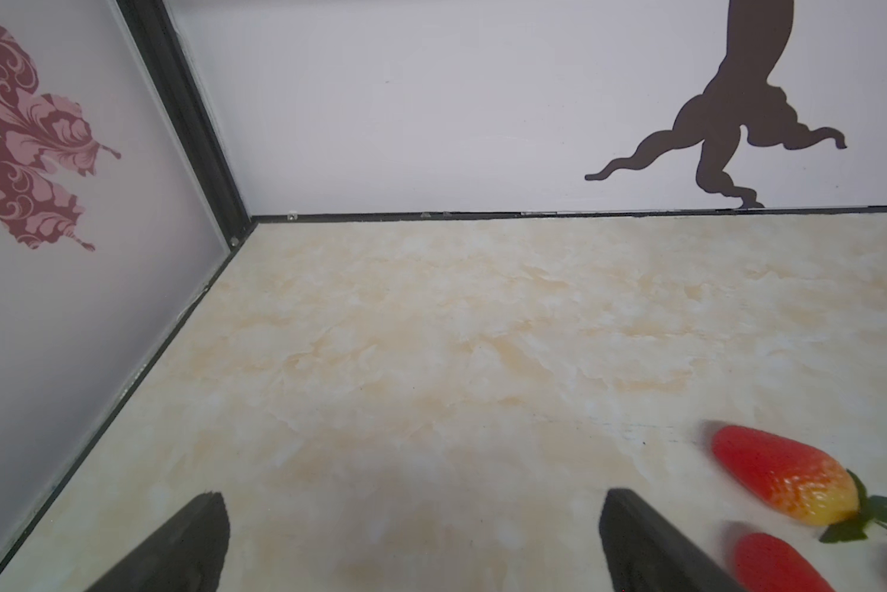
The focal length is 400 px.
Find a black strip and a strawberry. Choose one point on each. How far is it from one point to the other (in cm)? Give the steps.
Black strip: at (140, 19), depth ~ 40.8 cm
Strawberry: at (800, 480), depth ~ 20.3 cm
Gap across the image ~ 59.3 cm
Depth gap = 40.8 - 20.3 = 20.5 cm
Distance = sqrt(gap across the image**2 + depth gap**2) = sqrt(59.3**2 + 20.5**2) = 62.7 cm
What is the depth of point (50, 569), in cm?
23.3
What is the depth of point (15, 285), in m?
0.294
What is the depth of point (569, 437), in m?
0.261
